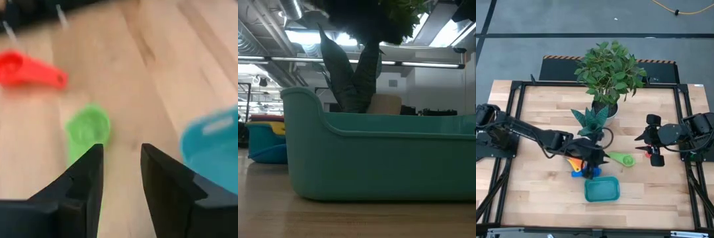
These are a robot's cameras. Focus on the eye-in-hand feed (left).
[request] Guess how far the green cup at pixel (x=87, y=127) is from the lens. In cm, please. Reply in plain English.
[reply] Roughly 29.2 cm from the viewpoint.
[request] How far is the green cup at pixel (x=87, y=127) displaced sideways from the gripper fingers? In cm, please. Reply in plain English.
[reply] From here, 2.6 cm left.
